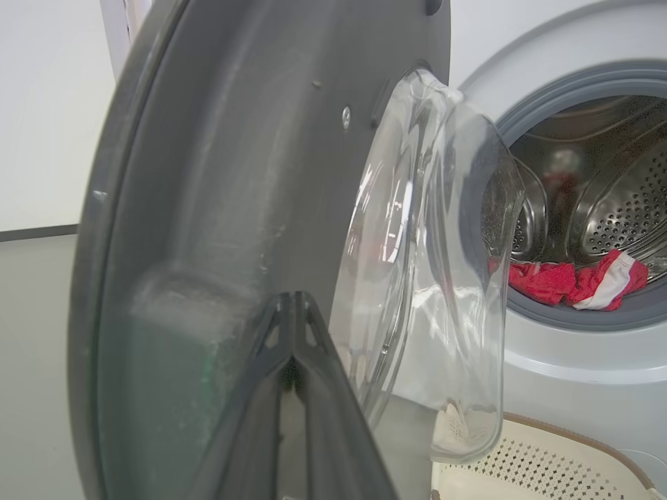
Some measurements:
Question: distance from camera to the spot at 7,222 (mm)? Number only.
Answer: 883

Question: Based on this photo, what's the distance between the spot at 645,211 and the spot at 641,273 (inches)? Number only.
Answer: 11.6

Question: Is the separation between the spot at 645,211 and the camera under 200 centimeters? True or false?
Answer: true

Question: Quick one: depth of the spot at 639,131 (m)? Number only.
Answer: 0.647

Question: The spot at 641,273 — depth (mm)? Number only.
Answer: 494

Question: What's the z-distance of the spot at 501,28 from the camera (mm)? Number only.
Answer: 392

